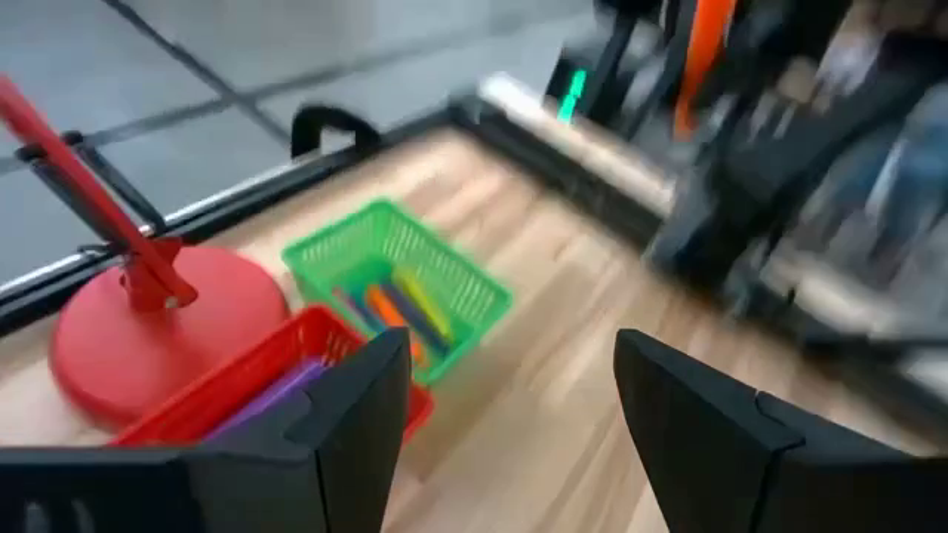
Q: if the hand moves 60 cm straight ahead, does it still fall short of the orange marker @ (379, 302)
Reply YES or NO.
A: NO
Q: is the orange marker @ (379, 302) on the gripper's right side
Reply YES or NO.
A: NO
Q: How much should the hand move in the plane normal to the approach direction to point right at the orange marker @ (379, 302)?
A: 9.3 cm to the left, 10.9 cm down
